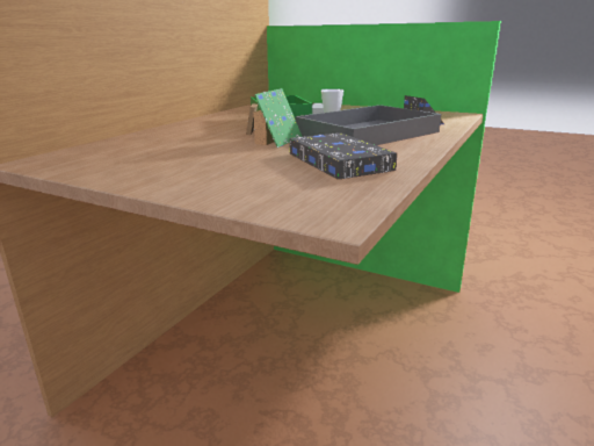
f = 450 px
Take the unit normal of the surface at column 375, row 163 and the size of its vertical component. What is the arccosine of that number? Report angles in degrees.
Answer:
89
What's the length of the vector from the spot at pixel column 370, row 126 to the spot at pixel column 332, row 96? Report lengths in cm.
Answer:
37.6
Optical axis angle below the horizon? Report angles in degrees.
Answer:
23
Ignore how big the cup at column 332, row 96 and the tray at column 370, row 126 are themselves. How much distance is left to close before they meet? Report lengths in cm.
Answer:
10.2
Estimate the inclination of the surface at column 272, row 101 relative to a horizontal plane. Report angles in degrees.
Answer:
65
